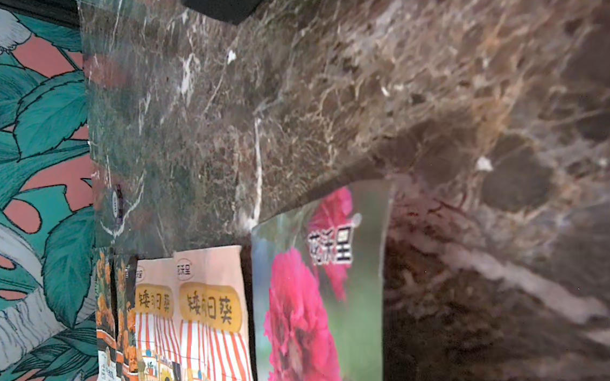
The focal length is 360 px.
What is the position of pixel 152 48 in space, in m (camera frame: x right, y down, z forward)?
(-0.112, -0.096, 0.312)

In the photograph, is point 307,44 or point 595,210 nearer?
point 595,210

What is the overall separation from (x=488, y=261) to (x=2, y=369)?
0.66m

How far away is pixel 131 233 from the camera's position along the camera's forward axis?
0.38 m

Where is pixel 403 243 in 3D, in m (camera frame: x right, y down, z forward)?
(0.029, 0.015, 0.103)

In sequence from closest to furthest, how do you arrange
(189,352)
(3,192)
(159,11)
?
1. (189,352)
2. (159,11)
3. (3,192)

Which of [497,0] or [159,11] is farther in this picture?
[159,11]

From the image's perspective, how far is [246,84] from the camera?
18.6 centimetres

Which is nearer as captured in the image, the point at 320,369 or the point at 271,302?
the point at 320,369

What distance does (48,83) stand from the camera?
0.62m

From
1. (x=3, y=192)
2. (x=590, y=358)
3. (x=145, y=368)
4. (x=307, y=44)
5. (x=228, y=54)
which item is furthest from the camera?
(x=3, y=192)

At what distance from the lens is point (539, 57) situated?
76mm

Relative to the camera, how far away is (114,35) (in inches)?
16.30

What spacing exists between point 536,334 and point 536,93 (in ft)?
0.16

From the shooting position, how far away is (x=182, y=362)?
0.811 feet

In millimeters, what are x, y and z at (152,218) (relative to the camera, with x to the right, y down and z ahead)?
(-123, 24, 322)

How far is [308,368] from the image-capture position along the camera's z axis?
0.414 feet

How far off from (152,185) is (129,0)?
156mm

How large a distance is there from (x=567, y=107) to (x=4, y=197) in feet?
2.21

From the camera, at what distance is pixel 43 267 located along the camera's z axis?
0.57 m

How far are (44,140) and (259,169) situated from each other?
55.4 cm

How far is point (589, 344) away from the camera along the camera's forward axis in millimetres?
62
